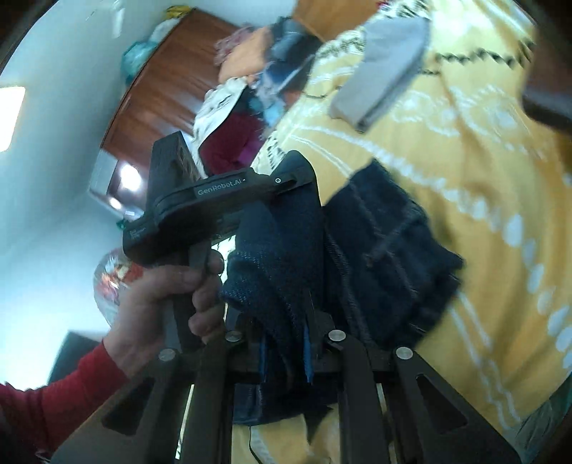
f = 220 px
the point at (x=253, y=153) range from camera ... 5 ft.
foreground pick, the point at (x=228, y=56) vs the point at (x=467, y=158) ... The point at (x=467, y=158).
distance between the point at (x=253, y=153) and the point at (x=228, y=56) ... 3 ft.
